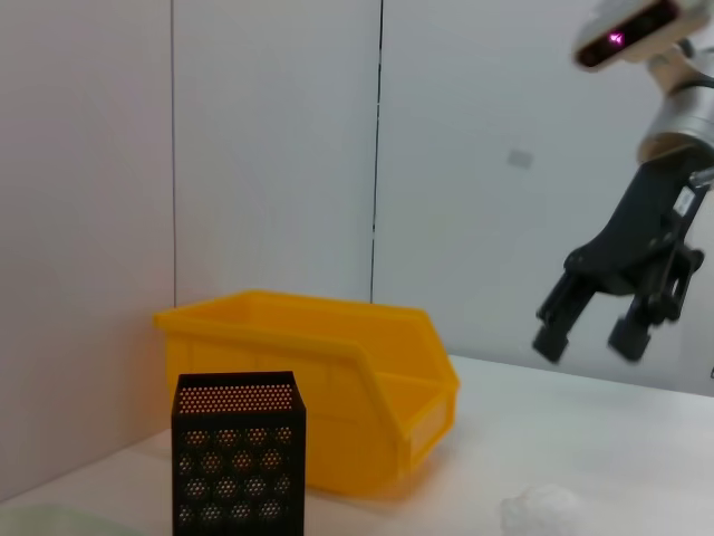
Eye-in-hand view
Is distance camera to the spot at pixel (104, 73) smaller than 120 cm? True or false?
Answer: true
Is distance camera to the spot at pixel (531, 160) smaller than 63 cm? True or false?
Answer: false
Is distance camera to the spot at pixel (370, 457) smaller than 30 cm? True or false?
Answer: false
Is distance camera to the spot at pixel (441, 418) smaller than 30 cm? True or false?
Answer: false
